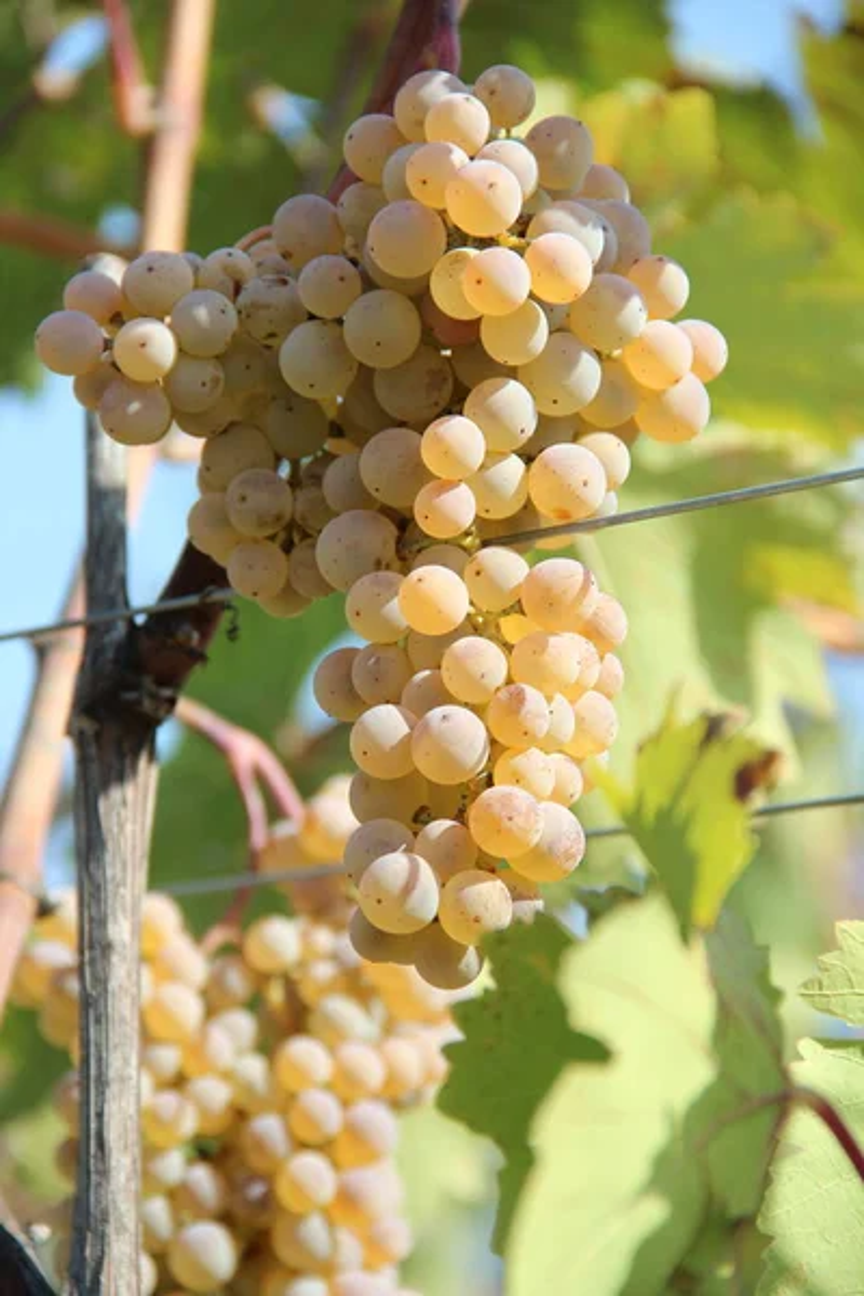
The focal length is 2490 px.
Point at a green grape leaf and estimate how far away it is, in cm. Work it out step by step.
Pixel: (513, 1050)
Edge pixels: (500, 1245), (543, 916)
Span in pixels = sqrt((543 - 500)^2 + (1245 - 916)^2) = 332 px
True span: about 7.4 cm
Distance from the camera = focal length * true span / span in pixels = 2490 * 7.4 / 332 = 55.5 cm
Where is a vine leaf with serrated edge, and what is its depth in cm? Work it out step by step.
Pixel: (694, 808)
Edge pixels: (685, 934), (703, 716)
Span in pixels = sqrt((703 - 685)^2 + (934 - 716)^2) = 219 px
True span: about 4.7 cm
Distance from the camera = focal length * true span / span in pixels = 2490 * 4.7 / 219 = 53.4 cm
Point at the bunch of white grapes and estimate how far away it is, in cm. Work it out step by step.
Pixel: (400, 346)
Edge pixels: (109, 430), (679, 268)
Span in pixels = sqrt((679 - 109)^2 + (430 - 268)^2) = 593 px
True span: about 12.6 cm
Distance from the camera = focal length * true span / span in pixels = 2490 * 12.6 / 593 = 52.9 cm
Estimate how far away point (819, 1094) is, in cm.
49.2
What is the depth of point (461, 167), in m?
0.51
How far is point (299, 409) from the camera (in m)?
0.54
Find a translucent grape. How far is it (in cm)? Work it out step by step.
Pixel: (355, 547)
Edge pixels: (320, 569), (392, 523)
Span in pixels = sqrt((392 - 320)^2 + (569 - 523)^2) = 85 px
True span: about 1.8 cm
Distance from the camera = focal length * true span / span in pixels = 2490 * 1.8 / 85 = 52.7 cm
